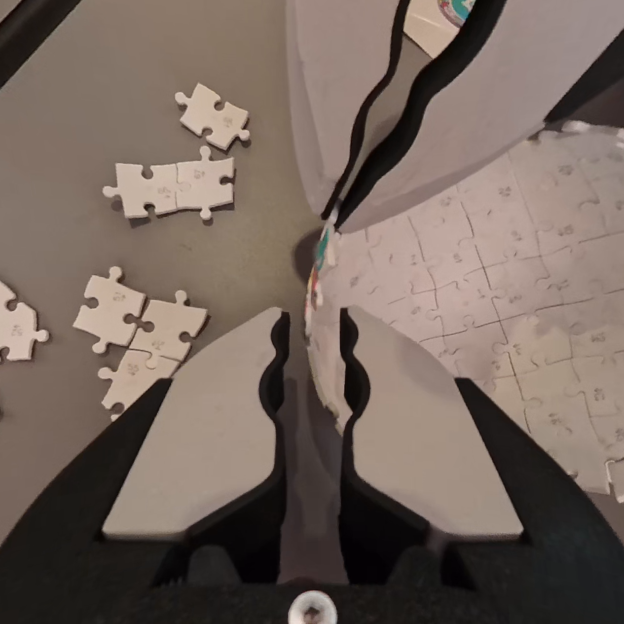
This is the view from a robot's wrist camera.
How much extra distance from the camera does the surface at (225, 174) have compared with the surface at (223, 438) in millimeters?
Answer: 133 millimeters
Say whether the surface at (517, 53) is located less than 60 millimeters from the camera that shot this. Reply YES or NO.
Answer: NO
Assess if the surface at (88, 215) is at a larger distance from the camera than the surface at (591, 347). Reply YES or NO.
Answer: YES
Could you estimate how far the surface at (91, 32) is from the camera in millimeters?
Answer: 223 millimeters
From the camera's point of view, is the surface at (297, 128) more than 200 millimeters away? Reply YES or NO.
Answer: NO
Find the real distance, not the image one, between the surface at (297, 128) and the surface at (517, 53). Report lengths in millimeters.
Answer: 50 millimeters
